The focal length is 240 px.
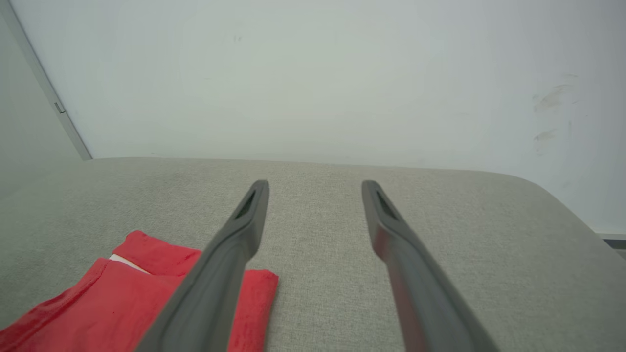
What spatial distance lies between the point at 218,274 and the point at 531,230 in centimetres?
42.5

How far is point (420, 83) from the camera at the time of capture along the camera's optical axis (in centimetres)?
56.0

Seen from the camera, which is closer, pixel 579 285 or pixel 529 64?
pixel 579 285

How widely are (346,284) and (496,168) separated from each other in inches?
23.43

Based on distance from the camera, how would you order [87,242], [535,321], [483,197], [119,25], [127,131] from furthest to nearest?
[127,131], [119,25], [483,197], [87,242], [535,321]

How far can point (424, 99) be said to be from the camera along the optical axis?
57.5 cm

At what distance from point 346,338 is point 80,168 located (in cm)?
70.5

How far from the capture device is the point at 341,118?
0.632m

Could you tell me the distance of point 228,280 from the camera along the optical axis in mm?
69

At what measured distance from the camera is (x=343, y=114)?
2.053ft

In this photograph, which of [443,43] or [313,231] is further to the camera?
[443,43]

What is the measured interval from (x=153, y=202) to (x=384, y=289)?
1.256 feet

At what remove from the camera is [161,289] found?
22.5 cm

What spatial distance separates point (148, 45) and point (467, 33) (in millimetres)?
777

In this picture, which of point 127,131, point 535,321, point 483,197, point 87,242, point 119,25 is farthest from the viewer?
point 127,131

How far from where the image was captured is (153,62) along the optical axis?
65.0 centimetres

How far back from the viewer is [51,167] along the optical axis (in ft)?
2.454

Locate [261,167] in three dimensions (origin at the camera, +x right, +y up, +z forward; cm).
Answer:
(-10.8, 1.3, 51.0)

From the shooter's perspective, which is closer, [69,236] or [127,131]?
[69,236]

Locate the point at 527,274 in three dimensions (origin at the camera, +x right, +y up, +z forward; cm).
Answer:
(24.7, -11.7, 26.6)

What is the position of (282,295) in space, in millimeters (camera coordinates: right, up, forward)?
(-31, -130, 255)

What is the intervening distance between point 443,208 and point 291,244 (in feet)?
0.787

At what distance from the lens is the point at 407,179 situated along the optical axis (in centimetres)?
45.3
